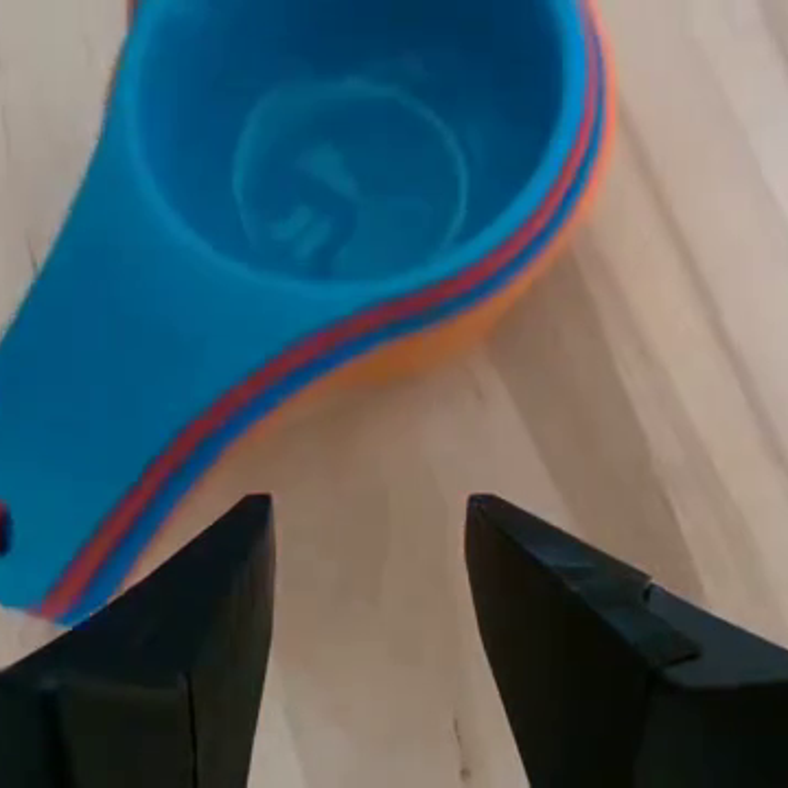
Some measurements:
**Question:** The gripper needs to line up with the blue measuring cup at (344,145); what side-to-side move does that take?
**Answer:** 3 millimetres left

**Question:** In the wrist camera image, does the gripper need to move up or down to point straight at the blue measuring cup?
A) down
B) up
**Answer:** B

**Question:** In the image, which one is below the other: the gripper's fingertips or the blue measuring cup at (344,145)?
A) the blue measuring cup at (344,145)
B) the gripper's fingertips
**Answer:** B

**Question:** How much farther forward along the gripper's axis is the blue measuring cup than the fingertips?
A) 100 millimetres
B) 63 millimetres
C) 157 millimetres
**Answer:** B

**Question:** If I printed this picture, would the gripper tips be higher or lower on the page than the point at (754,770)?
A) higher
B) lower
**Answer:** A

